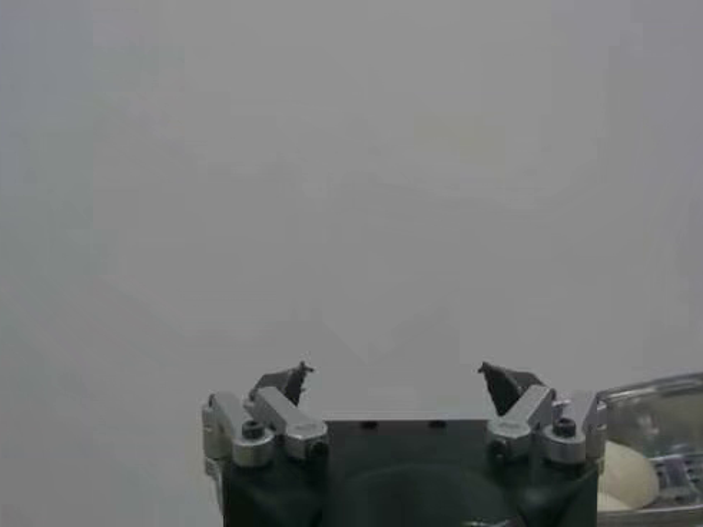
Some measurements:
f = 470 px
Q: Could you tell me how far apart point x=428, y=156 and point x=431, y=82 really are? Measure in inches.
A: About 4 in.
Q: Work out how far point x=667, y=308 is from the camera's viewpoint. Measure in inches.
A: About 27 in from the camera.
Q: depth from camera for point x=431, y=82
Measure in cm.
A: It's roughly 69 cm from the lens.
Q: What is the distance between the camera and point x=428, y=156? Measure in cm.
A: Looks like 68 cm.
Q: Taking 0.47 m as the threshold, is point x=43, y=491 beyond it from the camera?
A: Yep
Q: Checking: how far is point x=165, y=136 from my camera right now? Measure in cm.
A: The camera is 66 cm from point x=165, y=136.
